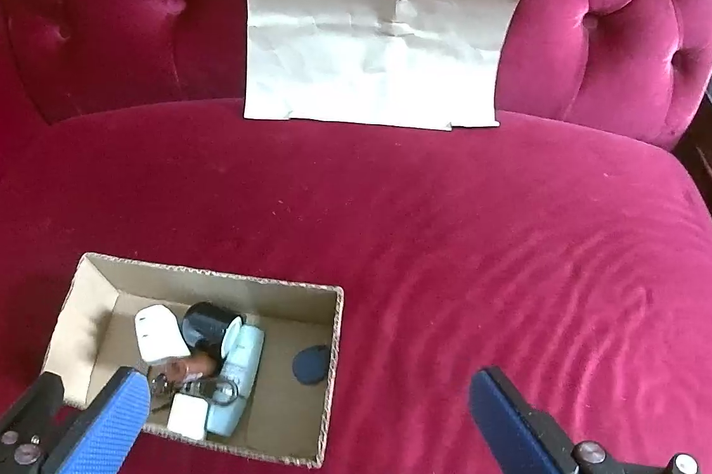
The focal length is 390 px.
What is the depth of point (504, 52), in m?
0.395
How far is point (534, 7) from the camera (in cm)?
34.2
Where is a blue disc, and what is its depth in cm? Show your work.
Position in the image: (310, 363)
Endpoints: (311, 345), (311, 385)
Apparent size = 385 - 345 = 40 px
Physical size ~ 3.1 cm
Depth = focal length * physical size / apparent size = 390 * 3.1 / 40 = 30.2 cm
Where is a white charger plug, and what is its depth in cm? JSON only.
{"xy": [158, 331], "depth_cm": 26.1}
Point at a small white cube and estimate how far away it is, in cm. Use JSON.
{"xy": [187, 417], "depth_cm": 25.2}
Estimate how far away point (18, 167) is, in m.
0.442
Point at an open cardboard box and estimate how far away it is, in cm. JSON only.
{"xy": [218, 287], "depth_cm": 28.0}
